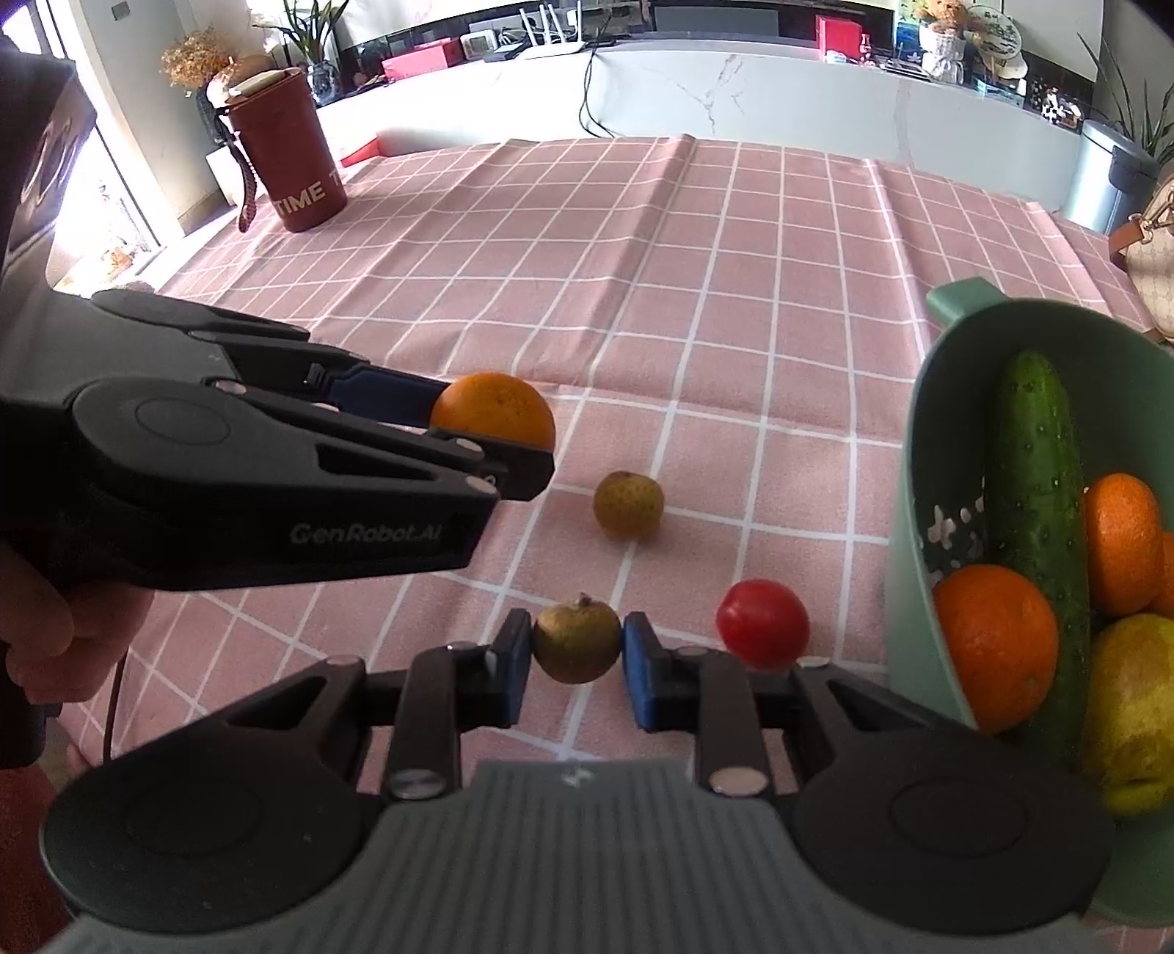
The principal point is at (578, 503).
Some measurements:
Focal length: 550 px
1. Give the dark green cucumber's coordinates in the camera frame, in m, with axes x right, y up, z backward.
(0.129, 0.000, -0.116)
